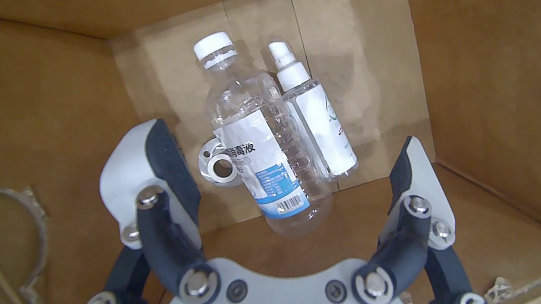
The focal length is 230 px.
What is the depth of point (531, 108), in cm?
13.2
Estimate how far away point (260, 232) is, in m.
0.233
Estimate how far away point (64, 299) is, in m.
0.114
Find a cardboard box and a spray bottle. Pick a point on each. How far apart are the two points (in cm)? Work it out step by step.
Cardboard box: at (473, 63), depth ≈ 16.8 cm
Spray bottle: at (322, 122), depth ≈ 20.6 cm
Gap in the image plane ≈ 11.8 cm
Depth gap = 20.6 - 16.8 = 3.8 cm
Distance = sqrt(gap in the image plane^2 + depth gap^2) = sqrt(11.8^2 + 3.8^2) = 12.4 cm
